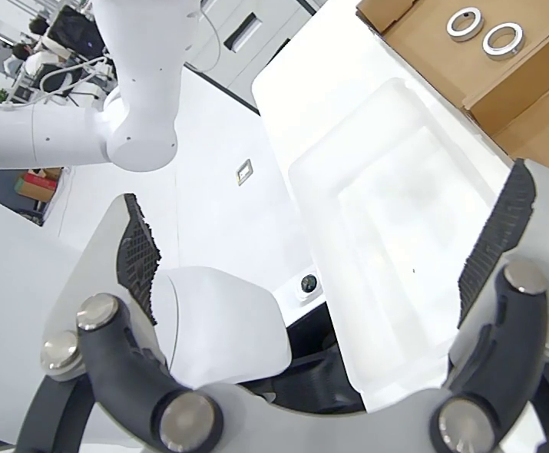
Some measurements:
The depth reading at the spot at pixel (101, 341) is 3.2 inches.
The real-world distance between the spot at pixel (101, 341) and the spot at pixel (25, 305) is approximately 15.4 inches.
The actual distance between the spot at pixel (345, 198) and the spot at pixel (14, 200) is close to 231.5 inches.
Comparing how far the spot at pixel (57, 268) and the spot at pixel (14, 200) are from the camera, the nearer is the spot at pixel (57, 268).
